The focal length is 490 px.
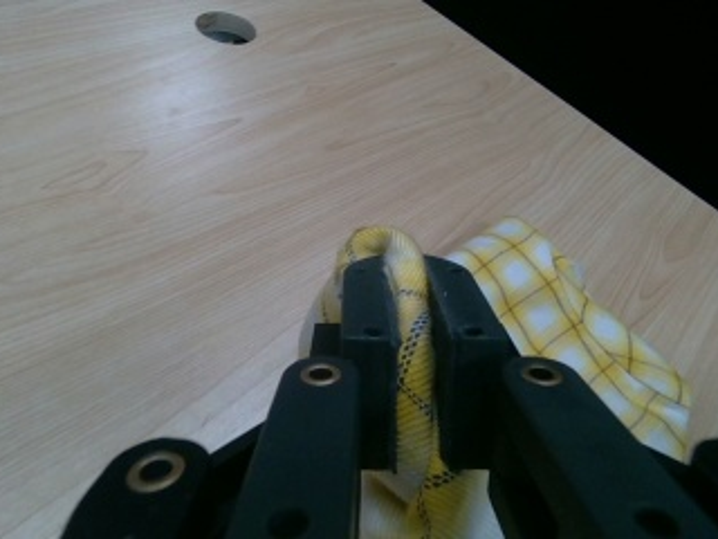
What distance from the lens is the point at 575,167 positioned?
42.2 cm

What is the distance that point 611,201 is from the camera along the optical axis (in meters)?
0.406

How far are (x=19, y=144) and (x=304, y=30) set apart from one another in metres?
0.259

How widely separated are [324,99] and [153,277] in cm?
20.5

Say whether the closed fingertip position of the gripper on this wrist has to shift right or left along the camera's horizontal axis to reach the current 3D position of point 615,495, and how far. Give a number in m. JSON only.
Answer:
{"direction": "right", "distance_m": 0.016}

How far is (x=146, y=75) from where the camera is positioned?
1.112 feet

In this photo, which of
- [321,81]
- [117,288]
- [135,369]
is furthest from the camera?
[321,81]

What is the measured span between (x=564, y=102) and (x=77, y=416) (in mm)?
491

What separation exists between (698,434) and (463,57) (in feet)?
1.246

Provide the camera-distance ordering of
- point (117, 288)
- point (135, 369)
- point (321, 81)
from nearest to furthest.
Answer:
1. point (135, 369)
2. point (117, 288)
3. point (321, 81)

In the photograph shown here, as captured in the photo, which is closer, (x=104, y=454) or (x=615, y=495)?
(x=615, y=495)

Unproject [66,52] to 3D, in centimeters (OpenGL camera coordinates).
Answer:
(-20.2, 14.9, -33.0)

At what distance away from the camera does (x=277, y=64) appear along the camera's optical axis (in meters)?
0.390

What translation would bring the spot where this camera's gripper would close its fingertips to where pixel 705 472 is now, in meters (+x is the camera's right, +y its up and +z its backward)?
(0.026, -0.012, 0.066)

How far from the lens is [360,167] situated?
0.342m

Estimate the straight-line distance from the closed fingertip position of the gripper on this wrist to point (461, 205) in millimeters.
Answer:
249

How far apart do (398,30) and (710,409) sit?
41.2 cm

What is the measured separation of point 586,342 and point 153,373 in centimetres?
23.2

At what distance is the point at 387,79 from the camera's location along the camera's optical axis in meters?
0.421

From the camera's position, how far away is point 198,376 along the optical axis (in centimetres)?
22.3

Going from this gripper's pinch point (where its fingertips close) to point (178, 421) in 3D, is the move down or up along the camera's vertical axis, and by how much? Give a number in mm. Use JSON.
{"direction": "down", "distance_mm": 58}

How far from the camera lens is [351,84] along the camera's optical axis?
1.317 feet

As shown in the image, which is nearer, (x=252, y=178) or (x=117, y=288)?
(x=117, y=288)

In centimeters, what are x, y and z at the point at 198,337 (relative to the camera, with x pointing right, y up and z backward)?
(-7.8, -3.3, -23.4)

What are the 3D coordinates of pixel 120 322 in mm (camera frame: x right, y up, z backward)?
(-113, -25, -228)

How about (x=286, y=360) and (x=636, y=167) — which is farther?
(x=636, y=167)

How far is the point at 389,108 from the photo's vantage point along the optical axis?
0.396 metres
